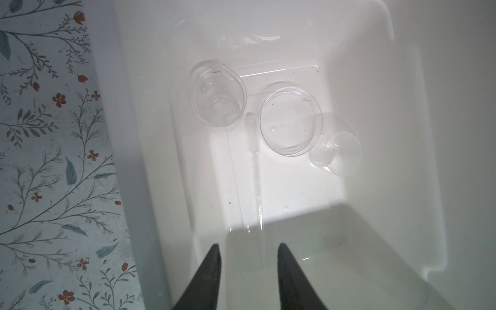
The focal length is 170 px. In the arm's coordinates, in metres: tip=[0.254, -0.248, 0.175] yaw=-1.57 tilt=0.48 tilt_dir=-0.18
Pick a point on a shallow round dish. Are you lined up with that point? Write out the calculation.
Shallow round dish: pixel (291, 120)
Going straight down, the gripper lands at: (236, 193)
Gap right in the image: about 0.083 m
Gap up in the image: about 0.099 m
Image right, in the arm's axes = (cos(yaw), sin(yaw)) = (cos(-1.57), sin(-1.57)) = (0.001, -1.000)
Image up, in the arm's axes = (-sin(yaw), cos(yaw)) = (1.000, 0.001)
Move = gap right * image right + gap up * image up = 0.083 * (0.001, -1.000) + 0.099 * (1.000, 0.001) = (0.099, -0.083) m
New position = tip + move = (0.254, -0.248) + (0.099, -0.083) = (0.353, -0.331) m
Distance to move = sqrt(0.099^2 + (-0.083)^2) = 0.129 m
Lined up (within 0.02 m)? 0.129 >= 0.02, so no
